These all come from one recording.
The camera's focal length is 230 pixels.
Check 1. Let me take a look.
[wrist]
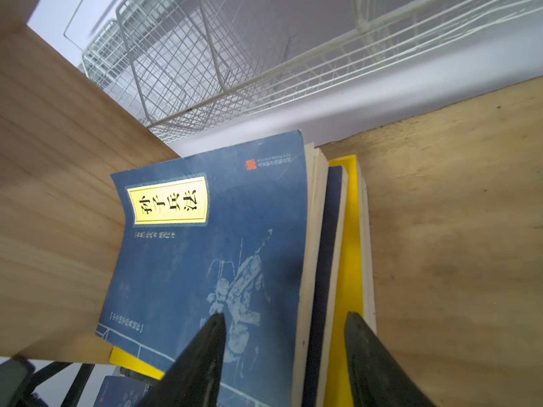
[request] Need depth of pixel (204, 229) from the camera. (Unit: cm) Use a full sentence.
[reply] Pixel (204, 229) sits 15.9 cm from the camera.
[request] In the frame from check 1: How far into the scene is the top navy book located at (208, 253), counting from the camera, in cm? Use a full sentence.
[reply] Judging by eye, the top navy book located at (208, 253) is 15.0 cm from the camera.
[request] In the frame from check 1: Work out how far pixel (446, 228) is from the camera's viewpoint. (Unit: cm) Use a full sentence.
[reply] The distance between the lens and pixel (446, 228) is 13.2 cm.
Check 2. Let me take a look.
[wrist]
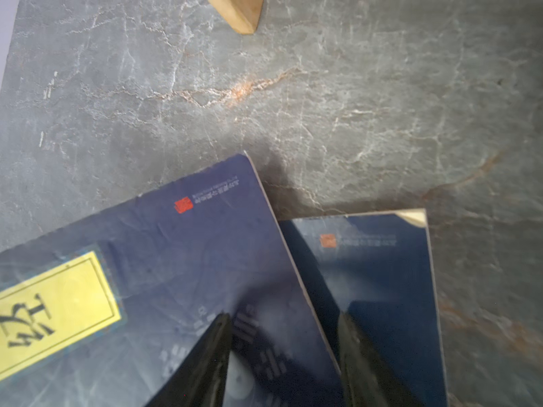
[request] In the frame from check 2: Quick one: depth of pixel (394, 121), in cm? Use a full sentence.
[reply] From where the picture was taken, pixel (394, 121) is about 9.7 cm away.
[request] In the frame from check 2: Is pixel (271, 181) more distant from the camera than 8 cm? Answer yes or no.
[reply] Yes
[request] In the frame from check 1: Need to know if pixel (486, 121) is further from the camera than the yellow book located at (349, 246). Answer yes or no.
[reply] Yes
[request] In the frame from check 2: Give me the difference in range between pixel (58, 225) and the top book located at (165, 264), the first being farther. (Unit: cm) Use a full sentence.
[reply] Relative to the top book located at (165, 264), pixel (58, 225) is further back by 14.0 cm.
